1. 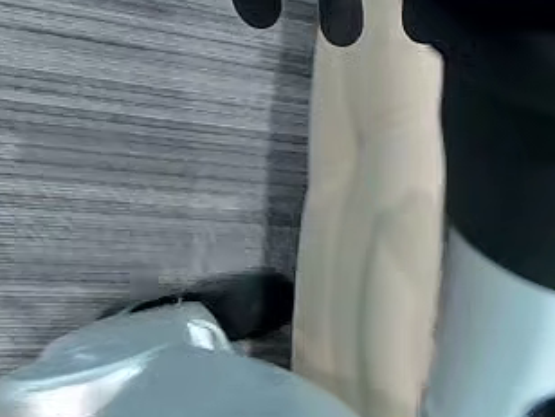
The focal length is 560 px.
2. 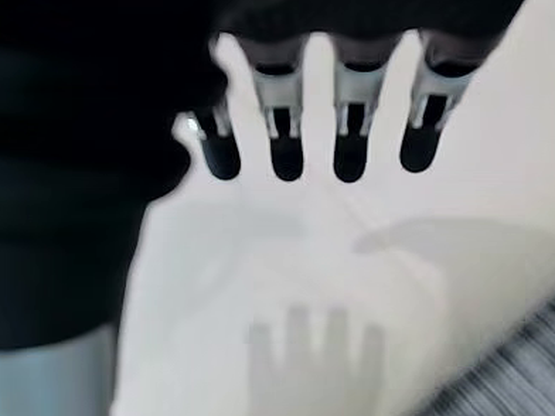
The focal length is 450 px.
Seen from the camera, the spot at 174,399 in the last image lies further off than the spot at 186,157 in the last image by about 23.5 cm.
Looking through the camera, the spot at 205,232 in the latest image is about 33.1 cm away.
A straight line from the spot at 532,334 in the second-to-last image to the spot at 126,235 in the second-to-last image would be 58.0 cm long.
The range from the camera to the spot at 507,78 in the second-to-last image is 5.5 cm.
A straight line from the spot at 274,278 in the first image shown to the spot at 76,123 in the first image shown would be 26.4 cm long.
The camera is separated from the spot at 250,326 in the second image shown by 30.8 cm.
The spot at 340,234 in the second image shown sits 31.5 cm from the camera.
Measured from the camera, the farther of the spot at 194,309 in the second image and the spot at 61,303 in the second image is the spot at 194,309 in the second image.
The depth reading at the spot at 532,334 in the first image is 6.7 cm.
